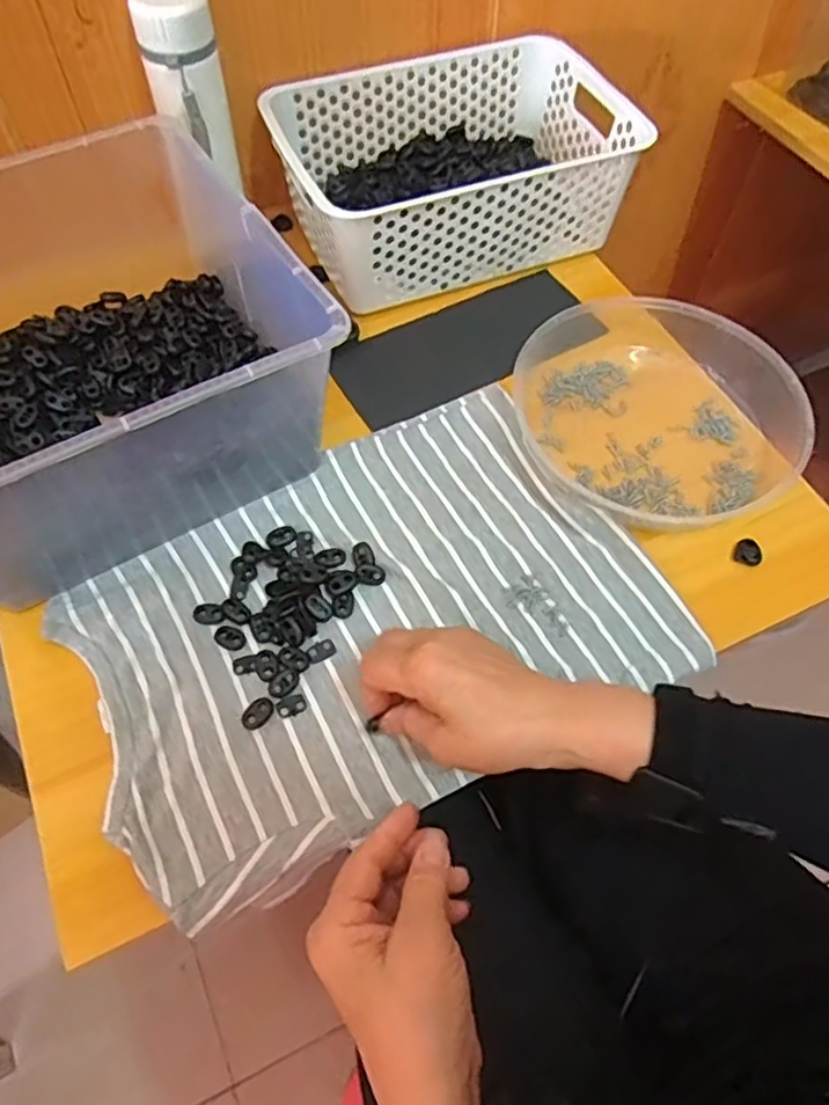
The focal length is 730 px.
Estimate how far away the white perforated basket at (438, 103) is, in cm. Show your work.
Endpoints: (296, 219), (654, 123)
Real span ≈ 35.1 cm
Span in pixels = √((654 − 296)² + (219 − 123)²) = 371 px
Distance = focal length × real span ÷ span in pixels = 730 × 35.1 ÷ 371 = 69.1 cm
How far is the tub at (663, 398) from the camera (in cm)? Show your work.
Endpoints: (516, 412), (814, 414)
Real span ≈ 24.2 cm
Span in pixels = √((814 − 516)² + (414 − 412)²) = 298 px
Distance = focal length × real span ÷ span in pixels = 730 × 24.2 ÷ 298 = 59.3 cm
